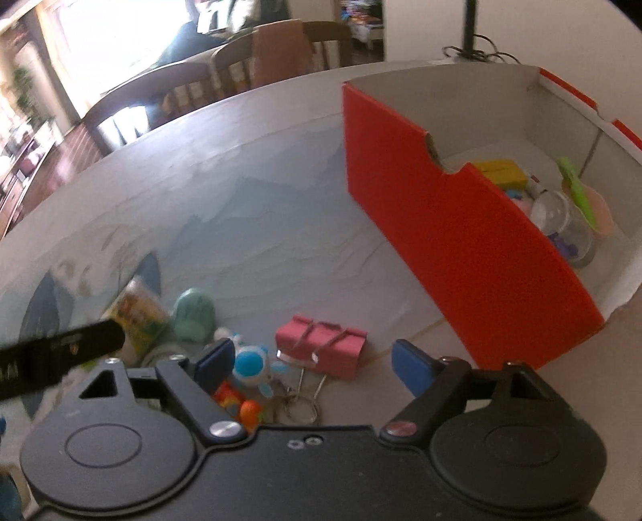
range to the red box at (441, 224) = 14.9 centimetres
range to the yellow block at (501, 172) = 21.1 centimetres
range to the orange toy at (251, 410) = 15.6 centimetres
range to the pink binder clip at (321, 348) = 16.1 centimetres
range to the spot at (442, 209) = 14.2 centimetres
range to the spot at (445, 105) = 21.9 centimetres
